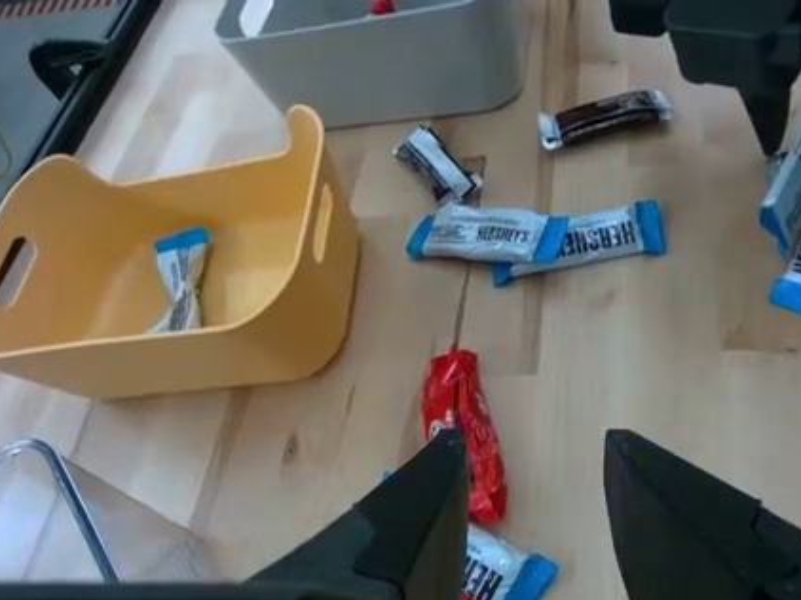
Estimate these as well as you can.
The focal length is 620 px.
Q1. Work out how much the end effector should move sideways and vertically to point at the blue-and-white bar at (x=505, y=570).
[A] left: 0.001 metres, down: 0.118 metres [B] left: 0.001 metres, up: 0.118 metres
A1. A

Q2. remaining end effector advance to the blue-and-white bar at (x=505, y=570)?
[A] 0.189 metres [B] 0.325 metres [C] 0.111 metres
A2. C

